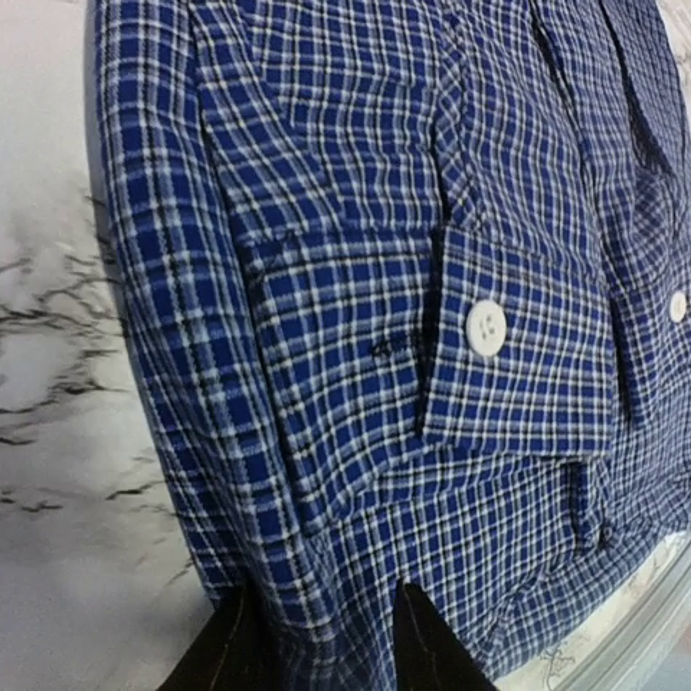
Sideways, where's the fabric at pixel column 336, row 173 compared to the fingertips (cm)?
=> 0.2 centimeters right.
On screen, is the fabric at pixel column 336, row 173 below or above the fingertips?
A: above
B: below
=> A
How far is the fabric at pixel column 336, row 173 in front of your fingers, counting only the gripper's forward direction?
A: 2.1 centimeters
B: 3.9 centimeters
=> B
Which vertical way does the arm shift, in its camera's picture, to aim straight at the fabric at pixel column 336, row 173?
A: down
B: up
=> B
